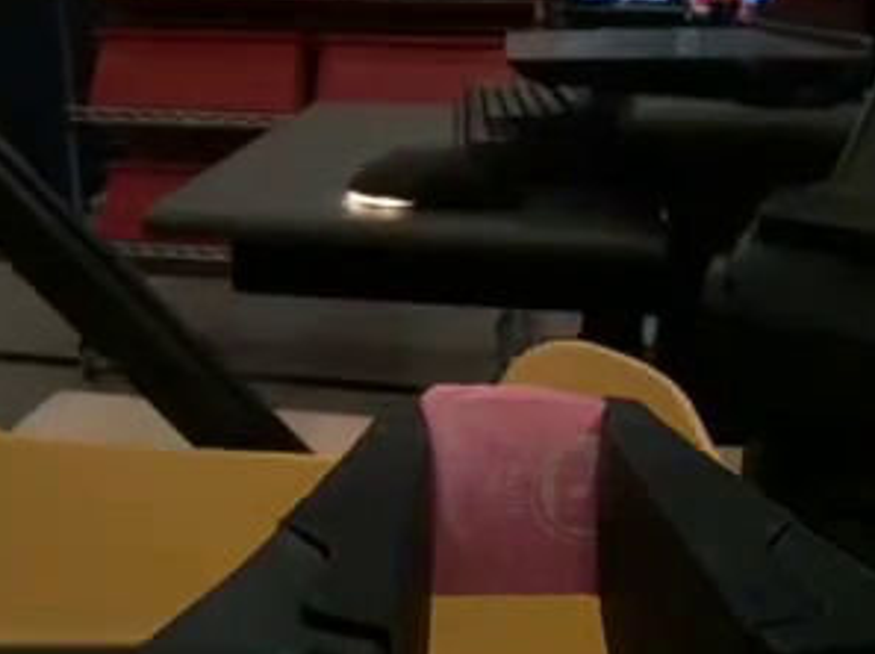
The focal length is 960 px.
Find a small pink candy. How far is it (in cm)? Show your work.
Location: (511, 434)
Endpoints: (512, 387), (512, 593)
Size in pixels = 593 − 387 = 206 px
Real size ≈ 2.2 cm
Depth = focal length × real size ÷ size in pixels = 960 × 2.2 ÷ 206 = 10.3 cm
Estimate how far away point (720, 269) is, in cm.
29.1
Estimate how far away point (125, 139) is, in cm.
222.7
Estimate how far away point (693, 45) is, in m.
0.707
